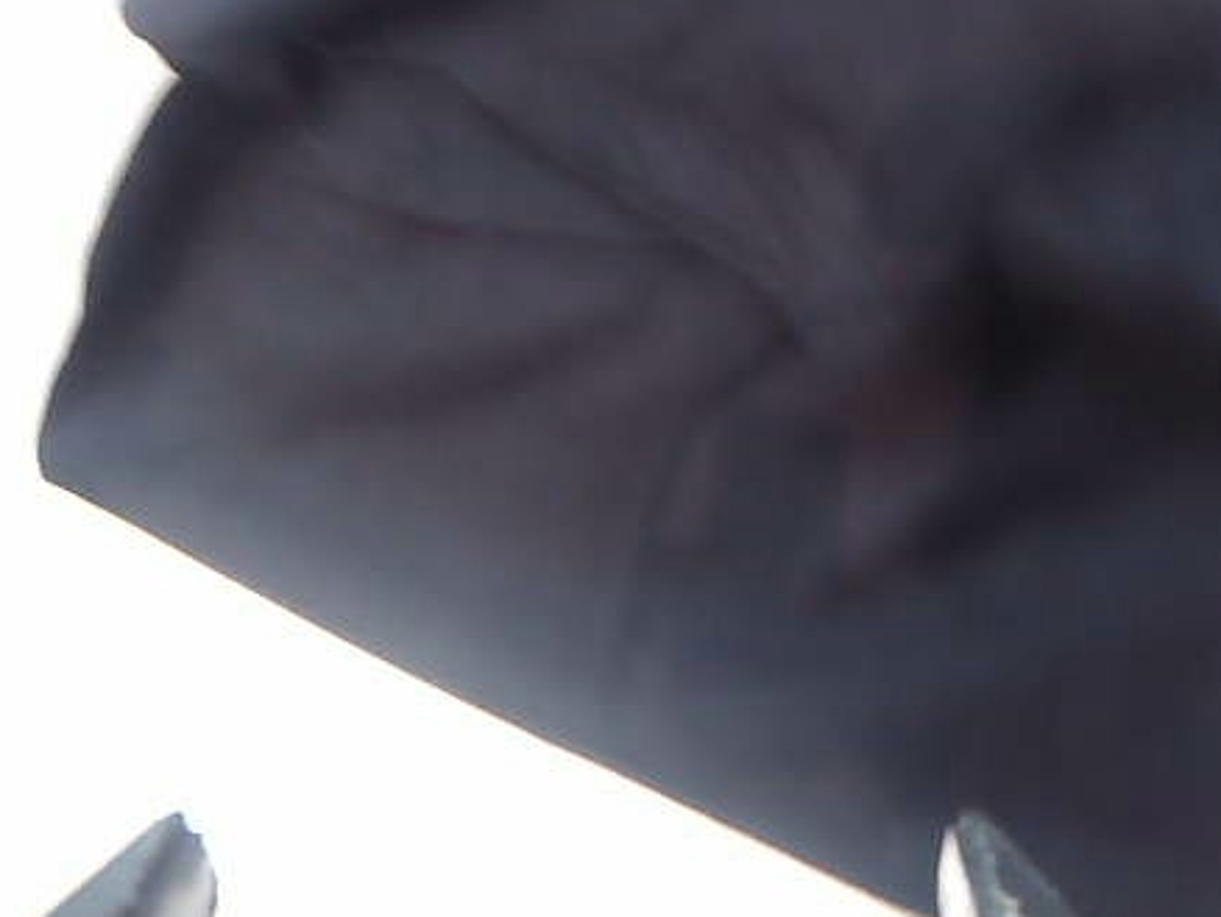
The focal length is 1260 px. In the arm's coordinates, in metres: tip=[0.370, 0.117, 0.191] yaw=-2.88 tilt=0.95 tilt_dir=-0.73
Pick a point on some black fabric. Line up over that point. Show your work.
Black fabric: pixel (779, 257)
Where the gripper would land: (1212, 740)
Gap right in the image ≈ -0.082 m
Gap up in the image ≈ 0.095 m
Image right, in the arm's axes = (cos(yaw), sin(yaw)) = (cos(-2.88), sin(-2.88)) = (-0.966, -0.259)
Image up, in the arm's axes = (-sin(yaw), cos(yaw)) = (0.259, -0.966)
Move = gap right * image right + gap up * image up = -0.082 * (-0.966, -0.259) + 0.095 * (0.259, -0.966) = (0.104, -0.071) m
Target = tip + move = (0.370, 0.117) + (0.104, -0.071) = (0.474, 0.046) m
Length of the move = sqrt(0.104^2 + (-0.071)^2) = 0.126 m
Lined up already (within 0.02 m)? 0.126 >= 0.02, so no
